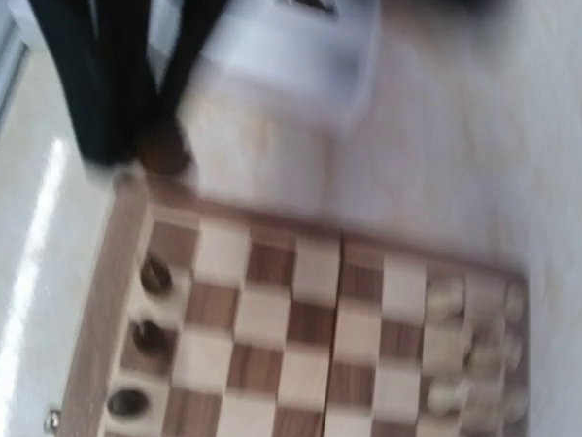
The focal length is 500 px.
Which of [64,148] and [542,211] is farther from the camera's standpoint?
[542,211]

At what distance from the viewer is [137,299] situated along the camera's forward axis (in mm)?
272

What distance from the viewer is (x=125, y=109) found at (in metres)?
0.130

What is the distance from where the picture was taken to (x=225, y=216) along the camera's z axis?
0.301 metres

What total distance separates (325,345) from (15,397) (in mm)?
186

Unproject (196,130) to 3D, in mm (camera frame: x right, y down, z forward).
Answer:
(-67, -62, 346)

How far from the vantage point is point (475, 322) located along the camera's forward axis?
31.4 cm

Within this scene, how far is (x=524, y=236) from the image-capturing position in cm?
38.1

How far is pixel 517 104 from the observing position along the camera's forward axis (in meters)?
0.434

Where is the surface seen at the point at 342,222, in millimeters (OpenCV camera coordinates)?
(36, 3, 346)

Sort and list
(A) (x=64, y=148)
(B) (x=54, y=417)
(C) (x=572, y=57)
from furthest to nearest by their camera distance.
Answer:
(C) (x=572, y=57) → (A) (x=64, y=148) → (B) (x=54, y=417)

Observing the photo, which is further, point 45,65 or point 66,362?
point 45,65

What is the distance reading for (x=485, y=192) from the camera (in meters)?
0.387

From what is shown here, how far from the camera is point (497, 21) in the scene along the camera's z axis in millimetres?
473

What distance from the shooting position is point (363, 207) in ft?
1.165

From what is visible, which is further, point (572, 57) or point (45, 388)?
point (572, 57)

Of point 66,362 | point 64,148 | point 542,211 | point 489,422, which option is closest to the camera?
point 66,362

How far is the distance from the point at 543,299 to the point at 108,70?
1.185ft

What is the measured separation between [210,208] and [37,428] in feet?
0.546

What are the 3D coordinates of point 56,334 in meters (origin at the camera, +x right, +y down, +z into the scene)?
(-0.140, 0.069, 0.276)

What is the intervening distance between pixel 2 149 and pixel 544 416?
0.432 metres

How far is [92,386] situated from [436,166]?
0.956 ft

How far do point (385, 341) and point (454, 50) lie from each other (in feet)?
0.953
